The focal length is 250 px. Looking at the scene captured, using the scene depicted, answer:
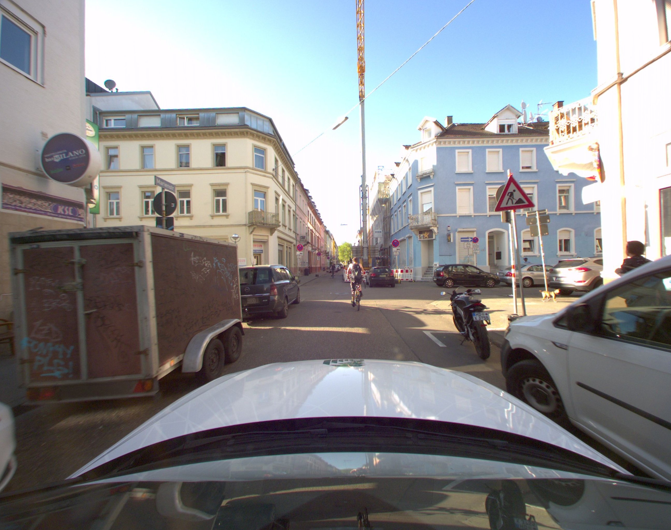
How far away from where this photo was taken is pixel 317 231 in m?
54.0

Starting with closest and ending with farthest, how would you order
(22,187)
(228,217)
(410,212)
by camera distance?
(22,187) < (228,217) < (410,212)

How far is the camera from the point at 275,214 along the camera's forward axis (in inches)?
799

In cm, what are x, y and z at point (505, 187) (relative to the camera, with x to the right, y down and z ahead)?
(370, -165, 536)

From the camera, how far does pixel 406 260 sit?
2388cm

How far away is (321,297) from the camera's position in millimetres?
11643

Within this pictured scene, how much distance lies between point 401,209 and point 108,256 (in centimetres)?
2569

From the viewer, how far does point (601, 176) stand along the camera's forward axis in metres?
5.47

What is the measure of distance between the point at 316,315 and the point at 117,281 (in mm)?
5426

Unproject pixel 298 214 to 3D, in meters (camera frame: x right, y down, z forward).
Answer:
(-4.67, -6.37, 32.22)

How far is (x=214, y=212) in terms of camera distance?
20.1 m

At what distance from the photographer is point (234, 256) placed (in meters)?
4.94

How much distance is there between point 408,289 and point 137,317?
13328mm

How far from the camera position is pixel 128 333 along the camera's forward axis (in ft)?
8.65

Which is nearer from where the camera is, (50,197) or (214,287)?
(214,287)

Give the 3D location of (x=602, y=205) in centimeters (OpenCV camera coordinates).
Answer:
(597, -133, 548)

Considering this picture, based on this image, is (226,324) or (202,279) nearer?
(202,279)

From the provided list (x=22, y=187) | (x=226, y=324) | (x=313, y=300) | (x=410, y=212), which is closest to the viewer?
(x=226, y=324)

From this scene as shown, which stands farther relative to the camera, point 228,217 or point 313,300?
point 228,217

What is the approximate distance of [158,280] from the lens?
2.77 m

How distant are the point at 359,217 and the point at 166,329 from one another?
2735 centimetres

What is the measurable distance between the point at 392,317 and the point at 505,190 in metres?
4.13

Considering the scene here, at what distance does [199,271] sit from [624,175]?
27.3ft
